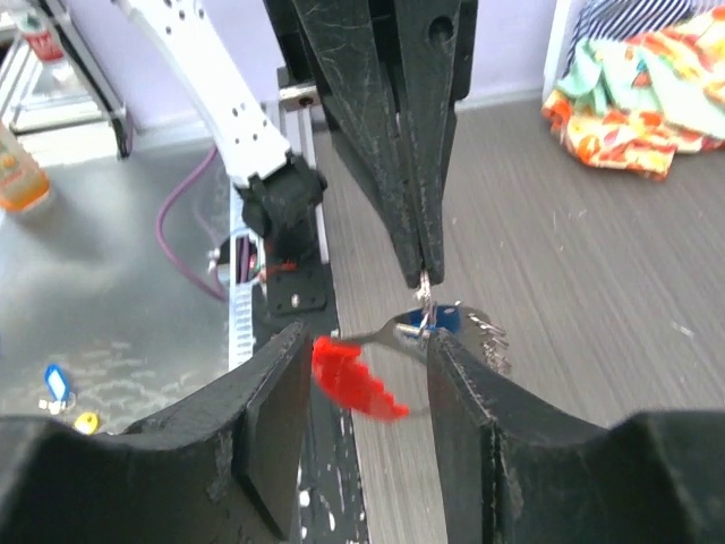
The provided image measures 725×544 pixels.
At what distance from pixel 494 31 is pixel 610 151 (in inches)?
10.89

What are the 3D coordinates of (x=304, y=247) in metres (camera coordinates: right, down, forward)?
(-0.071, -0.030, 0.608)

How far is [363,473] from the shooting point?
0.473m

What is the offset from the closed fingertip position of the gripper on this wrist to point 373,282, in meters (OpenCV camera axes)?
(0.012, -0.007, 0.450)

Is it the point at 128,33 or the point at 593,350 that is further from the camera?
the point at 128,33

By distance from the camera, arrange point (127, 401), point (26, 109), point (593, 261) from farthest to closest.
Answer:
point (26, 109) > point (593, 261) > point (127, 401)

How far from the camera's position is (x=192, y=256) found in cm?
64.9

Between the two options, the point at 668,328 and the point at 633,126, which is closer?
the point at 668,328

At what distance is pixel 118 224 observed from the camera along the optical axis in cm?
69.5

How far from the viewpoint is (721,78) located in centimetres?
62.2

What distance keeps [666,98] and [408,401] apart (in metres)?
0.538

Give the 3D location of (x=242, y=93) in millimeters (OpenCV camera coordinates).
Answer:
(-115, -173, 479)

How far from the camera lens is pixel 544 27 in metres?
0.761

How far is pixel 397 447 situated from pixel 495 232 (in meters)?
0.296

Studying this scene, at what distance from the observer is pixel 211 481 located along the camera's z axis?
0.058 m

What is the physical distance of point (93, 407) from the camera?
1.769ft

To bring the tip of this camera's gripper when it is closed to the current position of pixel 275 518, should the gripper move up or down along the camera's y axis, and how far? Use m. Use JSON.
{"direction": "down", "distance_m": 0.028}

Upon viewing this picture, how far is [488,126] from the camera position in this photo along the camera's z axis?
2.419 ft

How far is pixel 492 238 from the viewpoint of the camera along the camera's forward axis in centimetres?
61.8

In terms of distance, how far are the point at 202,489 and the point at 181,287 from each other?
0.602 metres

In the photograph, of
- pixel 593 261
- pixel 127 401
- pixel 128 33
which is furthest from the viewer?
pixel 128 33

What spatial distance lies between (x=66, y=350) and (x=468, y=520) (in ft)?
2.053

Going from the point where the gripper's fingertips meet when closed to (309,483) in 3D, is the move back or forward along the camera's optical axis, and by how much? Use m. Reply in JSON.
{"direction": "forward", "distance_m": 0.324}

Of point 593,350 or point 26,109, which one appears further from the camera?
point 26,109

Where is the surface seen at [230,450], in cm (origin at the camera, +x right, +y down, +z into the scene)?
(-1.8, 2.4, 6.7)

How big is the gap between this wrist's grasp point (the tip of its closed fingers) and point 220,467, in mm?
89

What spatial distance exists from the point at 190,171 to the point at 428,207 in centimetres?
65.8
